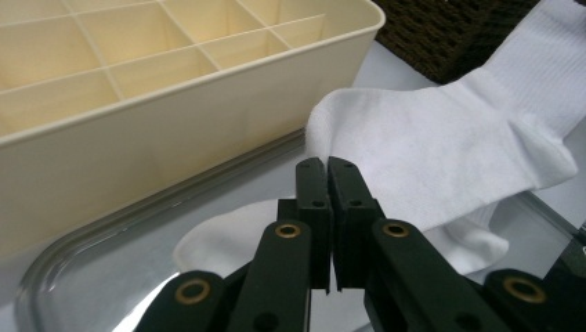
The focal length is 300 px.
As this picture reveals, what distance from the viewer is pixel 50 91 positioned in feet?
0.534

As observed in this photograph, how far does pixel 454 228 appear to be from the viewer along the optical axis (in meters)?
0.188

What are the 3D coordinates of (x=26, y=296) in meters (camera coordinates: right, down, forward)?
(-0.127, 0.062, 0.142)

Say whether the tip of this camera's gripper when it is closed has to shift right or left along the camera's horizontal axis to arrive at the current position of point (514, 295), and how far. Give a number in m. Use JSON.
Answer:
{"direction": "right", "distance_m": 0.031}

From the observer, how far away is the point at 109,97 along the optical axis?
0.182 metres

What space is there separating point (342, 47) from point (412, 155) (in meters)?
0.082

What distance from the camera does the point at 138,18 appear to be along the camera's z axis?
8.76 inches

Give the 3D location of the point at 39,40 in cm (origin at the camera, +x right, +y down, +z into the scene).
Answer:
(-16.7, -8.2, 19.5)

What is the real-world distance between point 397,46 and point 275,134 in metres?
0.187

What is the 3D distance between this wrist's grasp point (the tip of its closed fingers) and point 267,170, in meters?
0.097

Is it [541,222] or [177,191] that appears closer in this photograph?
[177,191]

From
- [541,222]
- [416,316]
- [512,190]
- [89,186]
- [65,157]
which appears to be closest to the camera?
[416,316]

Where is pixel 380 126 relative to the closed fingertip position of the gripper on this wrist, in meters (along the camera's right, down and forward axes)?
(0.036, -0.028, 0.044)

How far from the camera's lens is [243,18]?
9.59 inches

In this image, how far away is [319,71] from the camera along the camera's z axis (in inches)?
7.55

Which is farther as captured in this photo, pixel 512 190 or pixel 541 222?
pixel 541 222

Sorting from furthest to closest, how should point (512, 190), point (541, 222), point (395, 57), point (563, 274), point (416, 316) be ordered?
point (395, 57)
point (541, 222)
point (563, 274)
point (512, 190)
point (416, 316)

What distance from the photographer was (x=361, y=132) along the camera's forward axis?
15.0cm

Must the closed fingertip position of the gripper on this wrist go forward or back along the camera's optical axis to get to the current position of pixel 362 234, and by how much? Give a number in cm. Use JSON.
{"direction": "back", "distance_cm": 3.9}

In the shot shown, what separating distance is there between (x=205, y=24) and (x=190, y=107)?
0.492 ft

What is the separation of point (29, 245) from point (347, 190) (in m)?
0.167

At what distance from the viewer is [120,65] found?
17.6 cm

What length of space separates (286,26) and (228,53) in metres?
0.052

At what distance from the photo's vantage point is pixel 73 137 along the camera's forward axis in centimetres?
12.0

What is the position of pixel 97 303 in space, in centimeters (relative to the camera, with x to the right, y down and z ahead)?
(-9.6, 6.7, 14.6)

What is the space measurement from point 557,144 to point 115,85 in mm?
261
